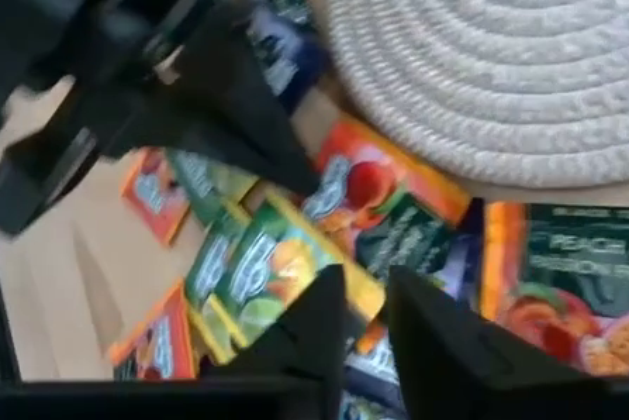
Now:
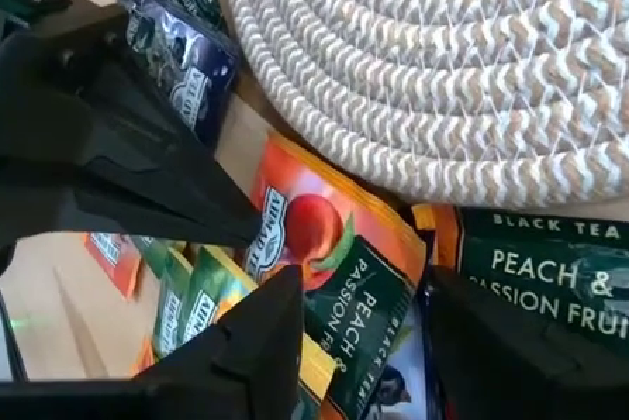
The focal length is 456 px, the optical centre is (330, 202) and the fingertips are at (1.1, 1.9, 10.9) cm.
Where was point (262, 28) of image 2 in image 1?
[354, 42]
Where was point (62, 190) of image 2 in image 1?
[193, 122]
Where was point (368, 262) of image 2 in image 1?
[415, 210]
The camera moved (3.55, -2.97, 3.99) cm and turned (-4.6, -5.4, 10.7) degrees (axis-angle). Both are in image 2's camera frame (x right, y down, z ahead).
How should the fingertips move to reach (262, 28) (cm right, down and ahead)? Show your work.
Match in image 1: (354, 42)
Lens distortion: small
Corrected for the turn = (354, 42) rotated by (4.6, 5.4, -10.7) degrees = (364, -7)
Parallax in x = 364 - 262 = 102 px
Pixels from centre = 364 - 330 = 34 px
Depth = (focal length * move right - pixels from centre * move ahead) / parallax = (456 * 3.55 - 34 * 3.99) / 102 = (1618.8 - 135.66) / 102 = 1483.14 / 102 = 14.5 cm
Right of the camera = (x - centre x) * depth / focal length = (262 - 330) * 14.5 / 456 = -2.2 cm
Down from the camera = (y - centre y) * depth / focal length = (28 - 202) * 14.5 / 456 = -5.5 cm
Offset = (right, down, depth) - fingertips = (-2.2, -5.5, 14.5) - (1.1, 1.9, 10.9) = (-3.3, -7.4, 3.6) cm
Would closing now pinch that exact spot? no
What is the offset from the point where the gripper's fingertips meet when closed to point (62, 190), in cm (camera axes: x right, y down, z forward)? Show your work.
Match in image 1: (193, 122)
Lens distortion: small
Corrected for the turn = (193, 122) rotated by (4.6, 5.4, -10.7) degrees = (221, 109)
Parallax in x = 221 - 62 = 159 px
Pixels from centre = 221 - 330 = -109 px
Depth = (focal length * move right - pixels from centre * move ahead) / parallax = (456 * 3.55 - (-109) * 3.99) / 159 = (1618.8 - (-434.91)) / 159 = 2053.71 / 159 = 12.9 cm
Right of the camera = (x - centre x) * depth / focal length = (62 - 330) * 12.9 / 456 = -7.6 cm
Down from the camera = (y - centre y) * depth / focal length = (190 - 202) * 12.9 / 456 = -0.3 cm
Offset = (right, down, depth) - fingertips = (-7.6, -0.3, 12.9) - (1.1, 1.9, 10.9) = (-8.7, -2.2, 2.0) cm
Would closing now pinch that exact spot? no
